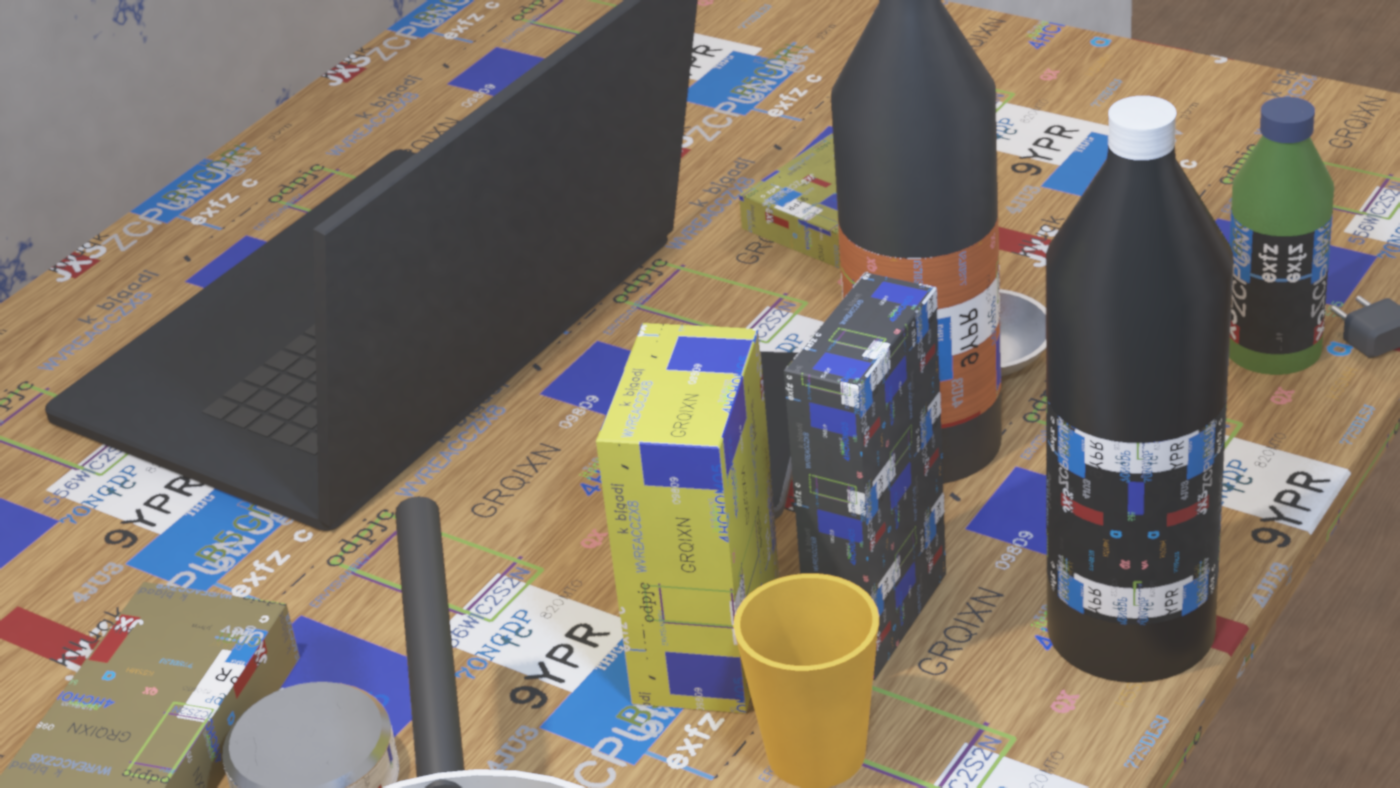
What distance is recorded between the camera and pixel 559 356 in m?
1.564

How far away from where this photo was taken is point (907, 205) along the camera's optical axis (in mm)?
1318

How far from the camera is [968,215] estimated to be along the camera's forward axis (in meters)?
1.330

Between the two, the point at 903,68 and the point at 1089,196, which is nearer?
the point at 1089,196

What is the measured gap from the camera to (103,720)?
4.150ft

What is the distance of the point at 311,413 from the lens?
1514 mm

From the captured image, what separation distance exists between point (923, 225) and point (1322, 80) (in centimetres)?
55.6

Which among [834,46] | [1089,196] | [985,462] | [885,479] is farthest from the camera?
[834,46]

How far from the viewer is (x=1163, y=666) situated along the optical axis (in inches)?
50.28

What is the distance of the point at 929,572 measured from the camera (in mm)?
1337

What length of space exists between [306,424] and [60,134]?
321mm

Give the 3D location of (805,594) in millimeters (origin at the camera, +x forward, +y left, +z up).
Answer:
(1239, -52, -100)

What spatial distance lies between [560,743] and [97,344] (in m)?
0.510

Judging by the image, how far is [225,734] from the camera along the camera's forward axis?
1.278m

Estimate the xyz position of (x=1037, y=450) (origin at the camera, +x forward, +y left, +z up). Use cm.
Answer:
(144.6, -19.6, -3.3)

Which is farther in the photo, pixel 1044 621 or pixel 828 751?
pixel 1044 621

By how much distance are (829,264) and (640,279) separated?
12.4 centimetres
